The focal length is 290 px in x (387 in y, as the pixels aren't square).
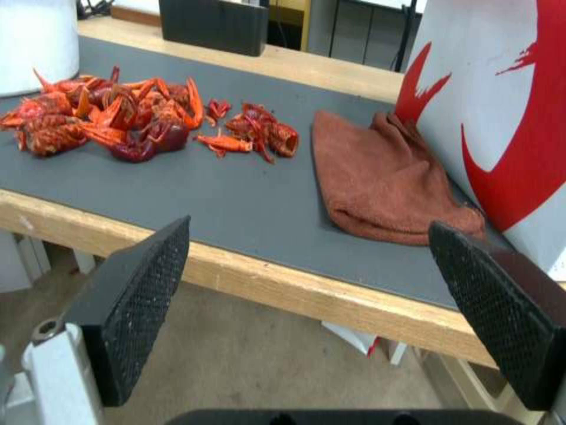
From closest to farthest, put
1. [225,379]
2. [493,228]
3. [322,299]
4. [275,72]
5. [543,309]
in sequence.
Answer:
[543,309]
[322,299]
[493,228]
[275,72]
[225,379]

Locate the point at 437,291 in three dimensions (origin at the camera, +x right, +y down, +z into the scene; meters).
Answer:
(0.117, 0.042, 0.219)

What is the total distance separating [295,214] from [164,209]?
0.11 meters

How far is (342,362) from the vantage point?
1.10 metres

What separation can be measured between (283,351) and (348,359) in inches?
9.98

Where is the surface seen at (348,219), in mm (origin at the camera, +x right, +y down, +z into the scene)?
(55, 1, 249)

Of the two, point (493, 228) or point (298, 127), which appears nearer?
point (493, 228)

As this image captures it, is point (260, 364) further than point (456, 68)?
Yes

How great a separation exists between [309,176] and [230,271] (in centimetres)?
13.8

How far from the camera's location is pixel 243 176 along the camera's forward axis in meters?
0.30

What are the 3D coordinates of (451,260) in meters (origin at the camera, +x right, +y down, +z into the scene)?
(0.063, 0.012, 0.108)

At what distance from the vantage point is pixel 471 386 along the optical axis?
0.94 metres

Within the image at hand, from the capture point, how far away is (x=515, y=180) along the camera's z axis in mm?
265

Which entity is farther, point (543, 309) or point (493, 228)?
point (493, 228)

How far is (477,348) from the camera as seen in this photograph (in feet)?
0.67

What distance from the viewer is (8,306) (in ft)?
3.46

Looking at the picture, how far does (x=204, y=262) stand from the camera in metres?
0.21

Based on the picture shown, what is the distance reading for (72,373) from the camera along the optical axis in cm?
5.8

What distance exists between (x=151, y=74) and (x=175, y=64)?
76 mm

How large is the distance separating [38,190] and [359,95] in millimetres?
519

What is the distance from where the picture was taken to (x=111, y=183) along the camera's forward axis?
25.8 centimetres

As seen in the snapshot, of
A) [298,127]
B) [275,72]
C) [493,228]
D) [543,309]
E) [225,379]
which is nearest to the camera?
[543,309]

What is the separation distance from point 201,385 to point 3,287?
2.707ft
